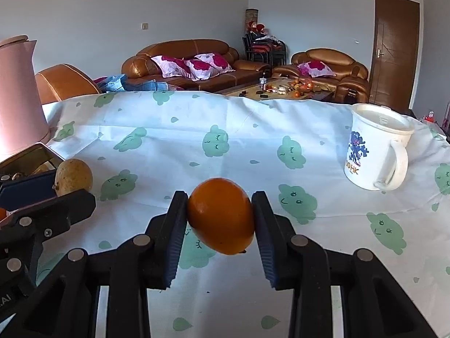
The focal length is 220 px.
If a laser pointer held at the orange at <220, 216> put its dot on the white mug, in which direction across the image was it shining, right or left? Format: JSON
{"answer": "right"}
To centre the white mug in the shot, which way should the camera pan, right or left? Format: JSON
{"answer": "right"}
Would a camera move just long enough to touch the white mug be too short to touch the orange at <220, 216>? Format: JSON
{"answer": "no"}
